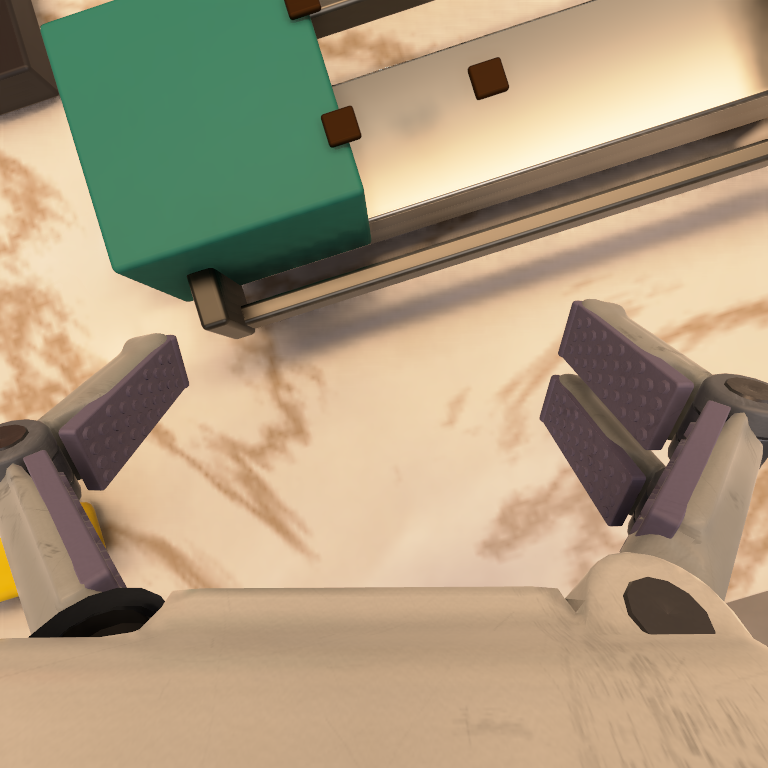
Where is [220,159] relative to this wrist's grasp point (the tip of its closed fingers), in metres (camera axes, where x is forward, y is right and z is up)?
(-0.011, -0.045, 0.060)

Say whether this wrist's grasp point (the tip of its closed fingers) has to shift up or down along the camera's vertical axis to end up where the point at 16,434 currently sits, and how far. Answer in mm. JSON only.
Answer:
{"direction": "down", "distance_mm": 17}

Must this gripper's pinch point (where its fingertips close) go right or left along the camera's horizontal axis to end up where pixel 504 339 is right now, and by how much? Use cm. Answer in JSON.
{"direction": "right", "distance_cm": 6.1}

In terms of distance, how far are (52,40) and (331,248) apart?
0.101 m

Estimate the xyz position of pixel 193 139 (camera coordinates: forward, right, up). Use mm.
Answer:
(119, -57, 73)

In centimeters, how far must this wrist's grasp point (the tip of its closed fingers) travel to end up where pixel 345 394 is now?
6.2

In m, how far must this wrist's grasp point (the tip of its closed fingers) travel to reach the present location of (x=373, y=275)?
0.040

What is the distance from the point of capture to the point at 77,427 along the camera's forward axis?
0.277 feet

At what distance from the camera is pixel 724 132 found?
186 mm

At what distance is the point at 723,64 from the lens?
6.33 inches

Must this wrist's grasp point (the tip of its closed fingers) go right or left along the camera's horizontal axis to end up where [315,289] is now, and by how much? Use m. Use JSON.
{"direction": "left", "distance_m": 0.022}

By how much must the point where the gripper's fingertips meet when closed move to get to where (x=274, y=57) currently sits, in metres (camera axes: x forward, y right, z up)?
(-0.012, -0.028, 0.090)

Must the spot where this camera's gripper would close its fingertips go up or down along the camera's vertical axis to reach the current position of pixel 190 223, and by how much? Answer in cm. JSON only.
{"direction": "up", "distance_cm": 4.1}

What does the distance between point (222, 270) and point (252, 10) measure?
7.7cm

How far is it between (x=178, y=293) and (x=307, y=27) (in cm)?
9.6

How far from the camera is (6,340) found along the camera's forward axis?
194 mm

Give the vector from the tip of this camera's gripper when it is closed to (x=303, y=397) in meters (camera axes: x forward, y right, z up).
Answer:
(0.060, -0.034, -0.014)

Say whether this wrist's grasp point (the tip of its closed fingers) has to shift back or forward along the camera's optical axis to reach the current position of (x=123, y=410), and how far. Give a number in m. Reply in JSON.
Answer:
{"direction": "back", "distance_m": 0.032}

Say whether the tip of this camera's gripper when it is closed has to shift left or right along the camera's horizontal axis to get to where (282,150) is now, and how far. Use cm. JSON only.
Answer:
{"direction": "left", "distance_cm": 2.6}

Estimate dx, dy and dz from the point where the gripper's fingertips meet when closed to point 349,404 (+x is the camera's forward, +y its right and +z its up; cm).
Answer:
(5.9, -1.2, -1.7)
